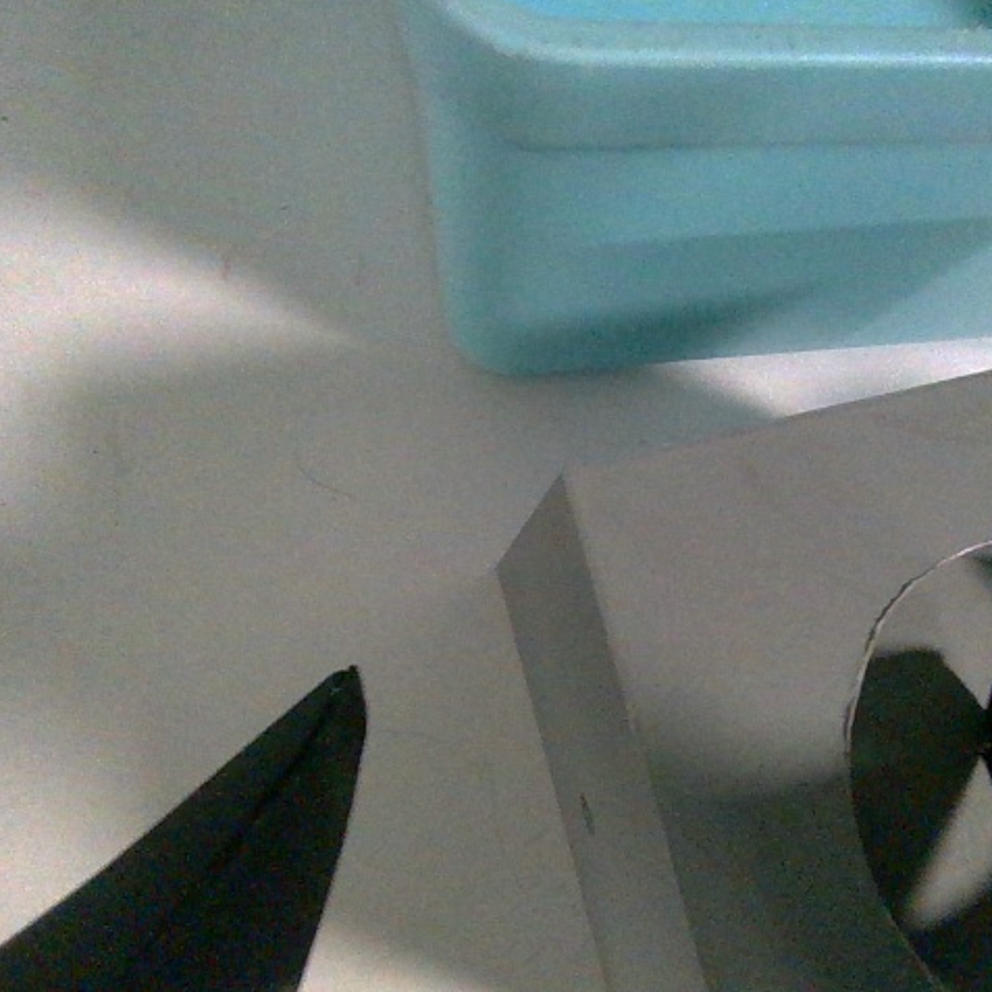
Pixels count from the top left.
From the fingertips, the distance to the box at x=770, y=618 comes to 2.2 centimetres.
